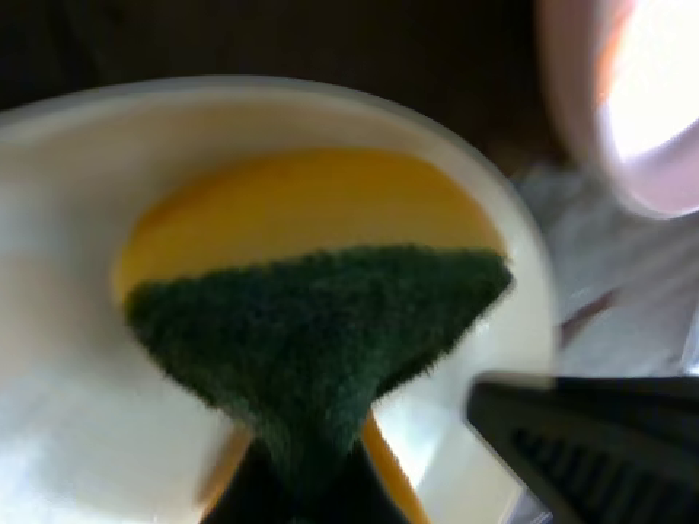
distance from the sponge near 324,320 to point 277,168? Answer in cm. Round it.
Approx. 3 cm.

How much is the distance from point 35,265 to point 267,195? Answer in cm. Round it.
Approx. 4 cm.

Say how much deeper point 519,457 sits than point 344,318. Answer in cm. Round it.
Approx. 8 cm.

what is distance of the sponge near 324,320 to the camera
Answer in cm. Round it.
Approx. 7 cm.

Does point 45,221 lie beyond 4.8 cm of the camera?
Yes.

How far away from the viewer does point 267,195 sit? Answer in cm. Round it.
Approx. 8 cm.

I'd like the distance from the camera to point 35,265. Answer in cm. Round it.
Approx. 8 cm.

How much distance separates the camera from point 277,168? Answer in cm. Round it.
Approx. 9 cm.

